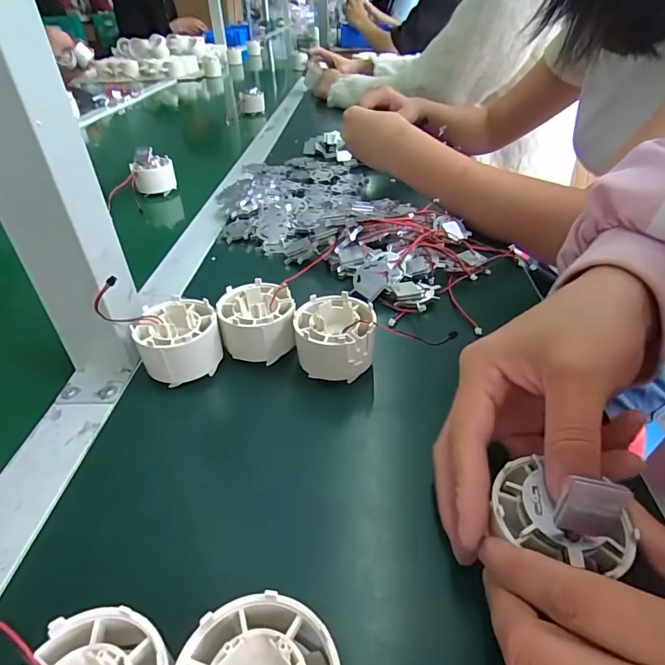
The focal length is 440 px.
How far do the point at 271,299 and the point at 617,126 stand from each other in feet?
1.59

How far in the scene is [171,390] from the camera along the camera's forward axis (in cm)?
28.7

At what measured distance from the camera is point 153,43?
1.75 metres

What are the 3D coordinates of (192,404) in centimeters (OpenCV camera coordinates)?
(-9.2, 4.7, 29.1)

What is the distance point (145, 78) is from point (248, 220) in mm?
1510

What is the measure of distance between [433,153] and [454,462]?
350mm

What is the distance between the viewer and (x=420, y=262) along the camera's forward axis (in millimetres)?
383

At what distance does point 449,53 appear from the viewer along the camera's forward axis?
29.95 inches

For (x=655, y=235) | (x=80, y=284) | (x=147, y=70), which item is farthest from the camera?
(x=147, y=70)

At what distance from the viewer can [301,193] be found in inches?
21.78

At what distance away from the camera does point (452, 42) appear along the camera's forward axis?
750 millimetres

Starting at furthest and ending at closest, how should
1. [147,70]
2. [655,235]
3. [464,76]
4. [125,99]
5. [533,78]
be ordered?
1. [147,70]
2. [125,99]
3. [464,76]
4. [533,78]
5. [655,235]

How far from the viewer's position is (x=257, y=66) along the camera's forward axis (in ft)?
7.97

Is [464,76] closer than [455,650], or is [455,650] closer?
[455,650]

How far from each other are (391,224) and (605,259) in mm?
216

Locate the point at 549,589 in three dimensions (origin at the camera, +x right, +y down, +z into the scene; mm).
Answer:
(70, 83, 143)

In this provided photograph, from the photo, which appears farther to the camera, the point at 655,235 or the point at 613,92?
the point at 613,92

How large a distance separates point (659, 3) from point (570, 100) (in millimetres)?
332

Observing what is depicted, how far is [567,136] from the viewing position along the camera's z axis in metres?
0.84

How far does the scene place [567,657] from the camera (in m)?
0.13

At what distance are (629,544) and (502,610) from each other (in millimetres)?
56

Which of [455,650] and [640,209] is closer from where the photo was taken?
[455,650]

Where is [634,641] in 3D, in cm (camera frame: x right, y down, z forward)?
(8.4, 8.6, 12.3)
